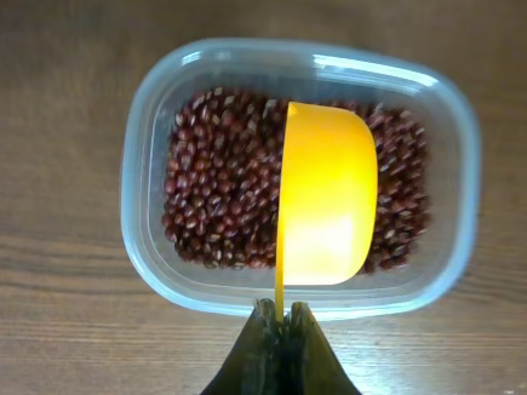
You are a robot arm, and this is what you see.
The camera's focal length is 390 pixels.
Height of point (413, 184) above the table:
1.9 in
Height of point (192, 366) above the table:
0.0 in
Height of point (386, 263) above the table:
1.9 in
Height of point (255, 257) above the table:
1.6 in
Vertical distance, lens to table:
9.5 in
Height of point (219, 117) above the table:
1.8 in
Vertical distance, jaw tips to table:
5.8 in
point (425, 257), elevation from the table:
2.4 in
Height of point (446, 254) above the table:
2.8 in
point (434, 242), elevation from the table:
2.4 in
